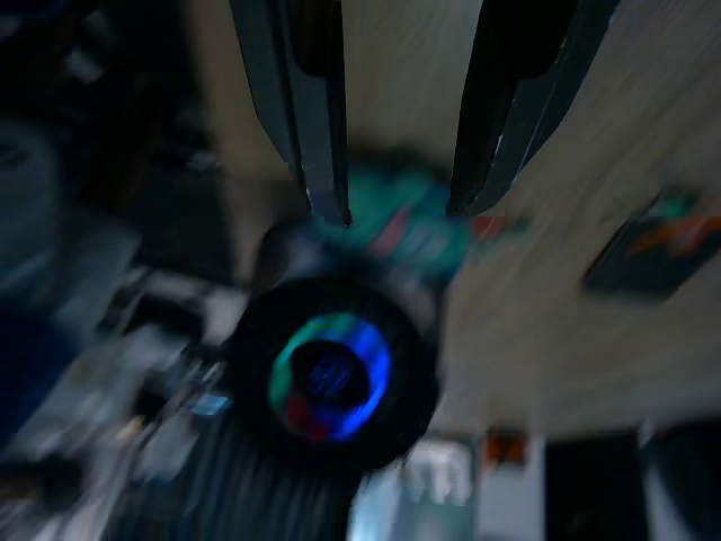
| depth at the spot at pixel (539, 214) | 28.1 centimetres |
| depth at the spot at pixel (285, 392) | 26.8 centimetres |
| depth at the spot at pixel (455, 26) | 18.1 centimetres |
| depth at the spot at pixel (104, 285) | 85.9 centimetres |
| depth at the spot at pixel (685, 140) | 21.4 centimetres |
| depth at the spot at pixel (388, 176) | 24.2 centimetres |
